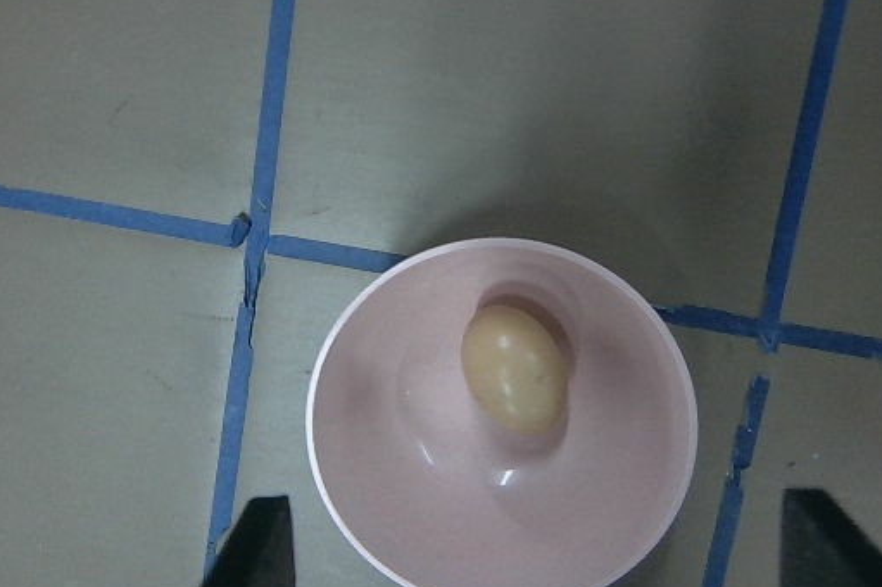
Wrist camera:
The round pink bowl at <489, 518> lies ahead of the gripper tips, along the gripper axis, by 0.191m.
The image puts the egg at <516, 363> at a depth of 0.344m.
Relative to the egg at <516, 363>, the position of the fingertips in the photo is lower.
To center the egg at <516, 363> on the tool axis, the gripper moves 0.008m right and 0.021m down.
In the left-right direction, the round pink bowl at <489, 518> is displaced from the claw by 0.003m left.
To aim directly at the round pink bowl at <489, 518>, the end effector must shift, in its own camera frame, down.
